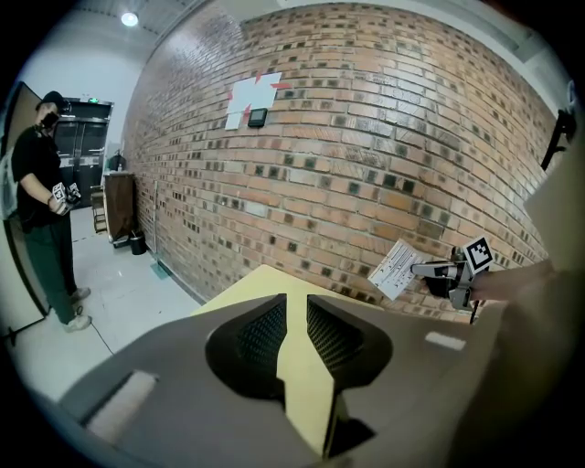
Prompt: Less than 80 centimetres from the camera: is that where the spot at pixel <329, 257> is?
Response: Yes

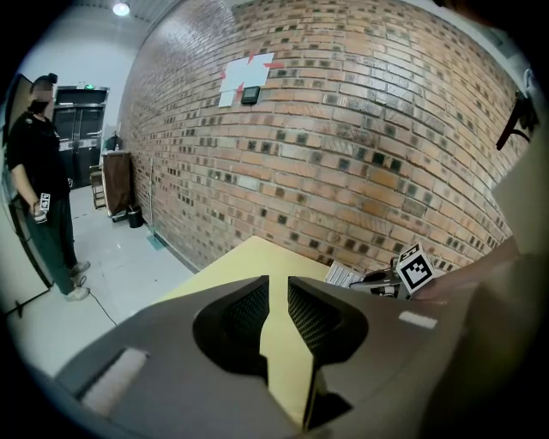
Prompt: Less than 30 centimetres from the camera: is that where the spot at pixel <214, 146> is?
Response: No

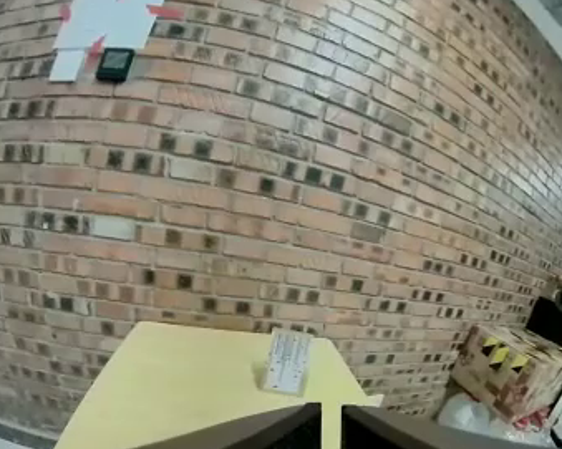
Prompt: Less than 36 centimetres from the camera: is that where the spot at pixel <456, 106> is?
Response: No

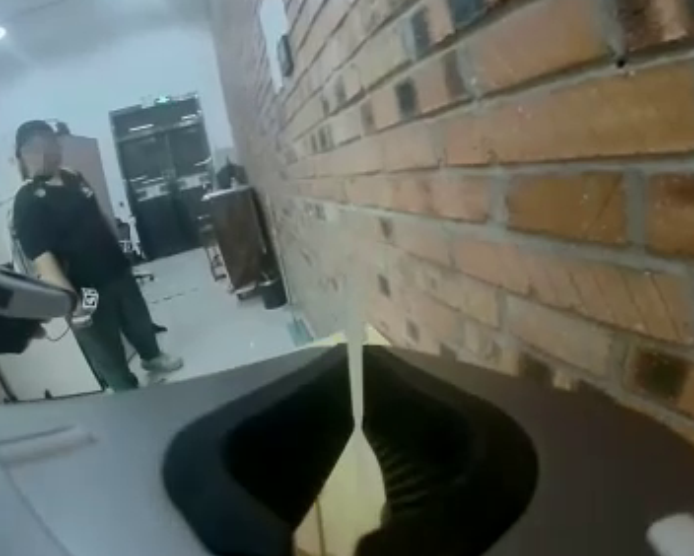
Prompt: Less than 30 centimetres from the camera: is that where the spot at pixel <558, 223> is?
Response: Yes

